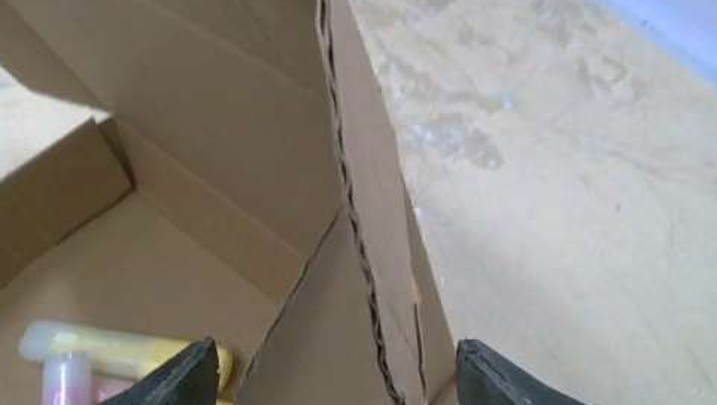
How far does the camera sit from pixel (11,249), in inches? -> About 14.6 inches
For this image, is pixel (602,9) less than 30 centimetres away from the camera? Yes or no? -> No
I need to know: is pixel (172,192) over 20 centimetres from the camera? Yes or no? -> Yes
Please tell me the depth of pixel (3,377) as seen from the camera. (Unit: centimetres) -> About 34.7 centimetres
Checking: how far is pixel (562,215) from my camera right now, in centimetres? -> About 41.4 centimetres
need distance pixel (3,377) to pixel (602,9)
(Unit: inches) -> About 20.0 inches
